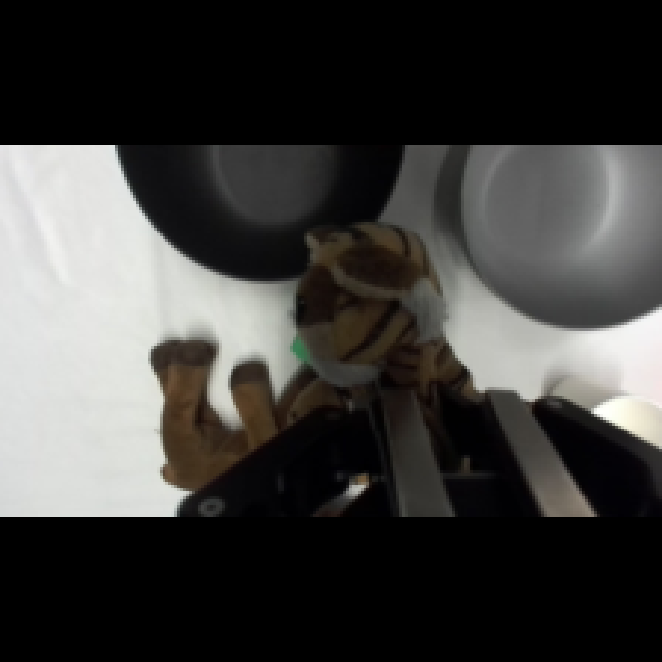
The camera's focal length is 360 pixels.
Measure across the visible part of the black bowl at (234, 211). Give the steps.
Actual span: about 14.7 cm
Edges: (146, 212), (379, 212)
Span in pixels = 379 - 146 = 233 px
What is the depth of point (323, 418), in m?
0.109
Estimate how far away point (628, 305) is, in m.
0.243
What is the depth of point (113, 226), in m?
0.284
